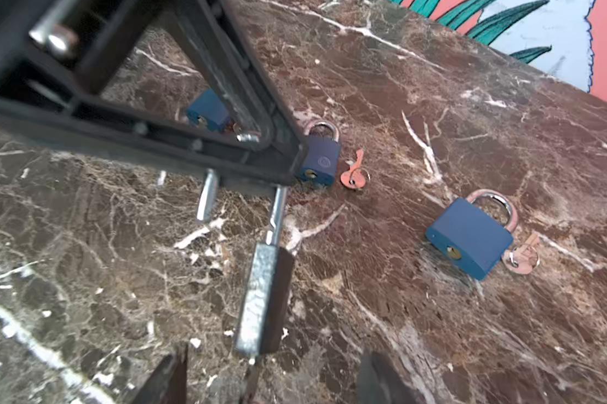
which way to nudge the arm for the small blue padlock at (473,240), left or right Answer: right
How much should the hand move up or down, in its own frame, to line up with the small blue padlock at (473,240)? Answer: down by 0.070 meters
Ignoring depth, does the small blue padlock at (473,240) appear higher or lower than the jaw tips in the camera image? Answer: higher
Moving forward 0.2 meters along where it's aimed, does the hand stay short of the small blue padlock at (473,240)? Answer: no
